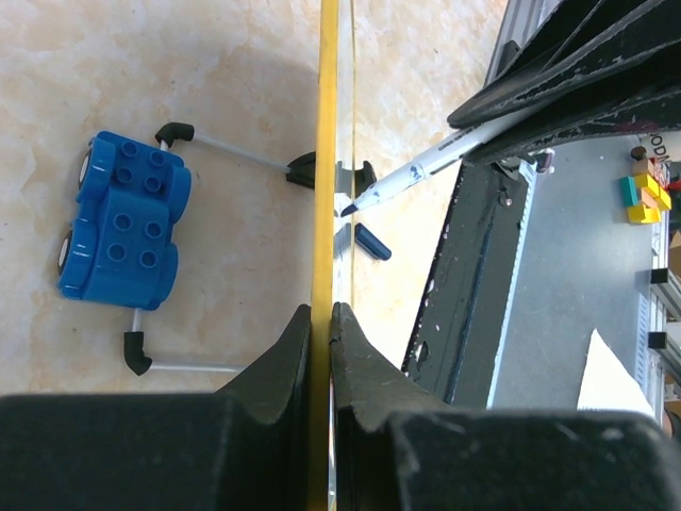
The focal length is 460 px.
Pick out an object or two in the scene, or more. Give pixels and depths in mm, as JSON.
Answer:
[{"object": "small white rectangular whiteboard", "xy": [324, 160], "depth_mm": 144}]

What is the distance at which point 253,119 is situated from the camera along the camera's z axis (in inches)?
13.37

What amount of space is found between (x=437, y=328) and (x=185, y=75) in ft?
0.998

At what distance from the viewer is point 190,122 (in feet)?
1.004

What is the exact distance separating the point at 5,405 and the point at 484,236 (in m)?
0.509

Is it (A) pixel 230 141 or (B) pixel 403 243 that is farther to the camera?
(B) pixel 403 243

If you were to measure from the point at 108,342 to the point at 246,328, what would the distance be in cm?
8.8

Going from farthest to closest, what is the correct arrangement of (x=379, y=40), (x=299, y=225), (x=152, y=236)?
(x=379, y=40) > (x=299, y=225) > (x=152, y=236)

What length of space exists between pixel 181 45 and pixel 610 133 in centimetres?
27.1

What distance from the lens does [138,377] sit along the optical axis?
261 millimetres

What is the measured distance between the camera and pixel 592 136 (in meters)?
0.161

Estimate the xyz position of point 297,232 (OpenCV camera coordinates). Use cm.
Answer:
(-3.3, -1.7, 35.0)

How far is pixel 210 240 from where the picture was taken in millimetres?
303

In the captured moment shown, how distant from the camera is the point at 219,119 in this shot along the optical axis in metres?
0.320

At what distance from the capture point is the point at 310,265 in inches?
13.92

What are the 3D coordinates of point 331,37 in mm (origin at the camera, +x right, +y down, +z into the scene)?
(-3, -74, 157)

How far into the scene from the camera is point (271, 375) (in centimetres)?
9.9

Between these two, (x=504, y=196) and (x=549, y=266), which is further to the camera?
(x=549, y=266)
